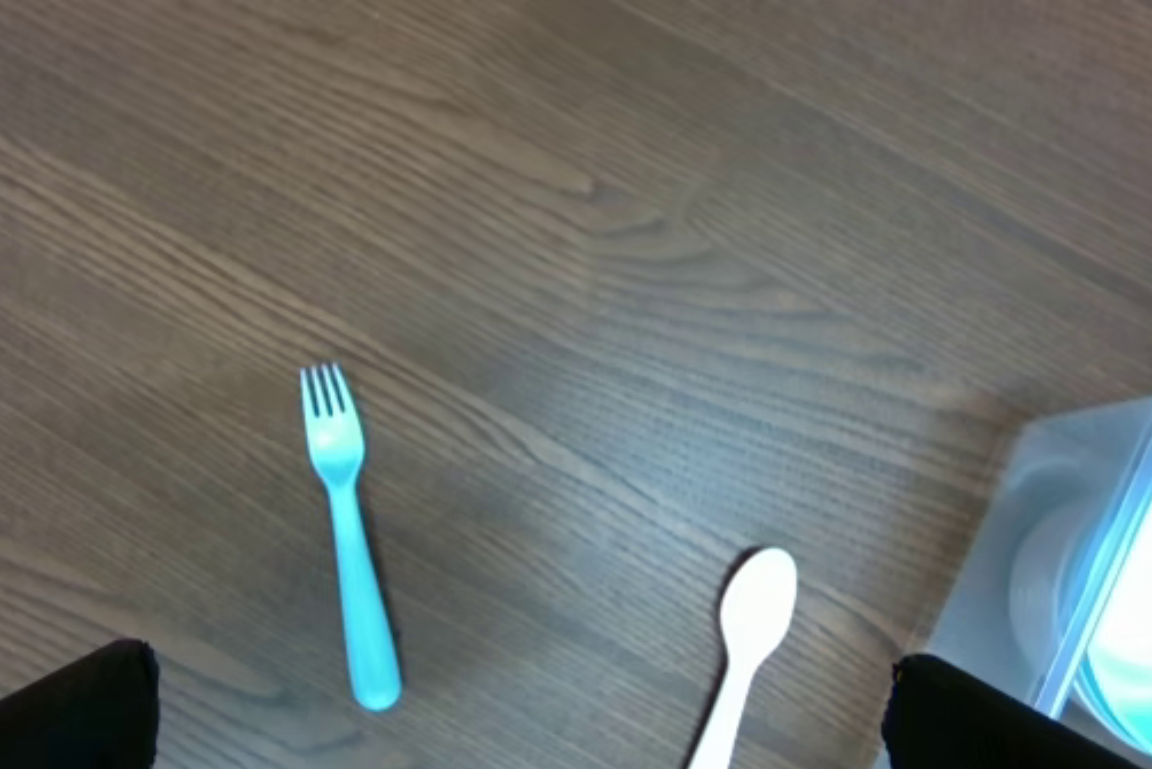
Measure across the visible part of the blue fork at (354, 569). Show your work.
Physical span ≈ 15.9 cm
Opposite edges: (323, 365), (376, 710)
Apparent span = sqrt((376 - 323)^2 + (710 - 365)^2) = 349 px
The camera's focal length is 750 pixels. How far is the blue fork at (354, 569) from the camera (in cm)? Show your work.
Depth = focal length * physical span / apparent span = 750 * 15.9 / 349 = 34.2 cm
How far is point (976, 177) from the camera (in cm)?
37.7
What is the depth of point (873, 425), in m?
0.36
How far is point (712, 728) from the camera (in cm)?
34.4
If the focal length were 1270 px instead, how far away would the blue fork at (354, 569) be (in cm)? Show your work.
Depth = focal length * physical span / apparent span = 1270 * 15.9 / 349 = 57.9 cm
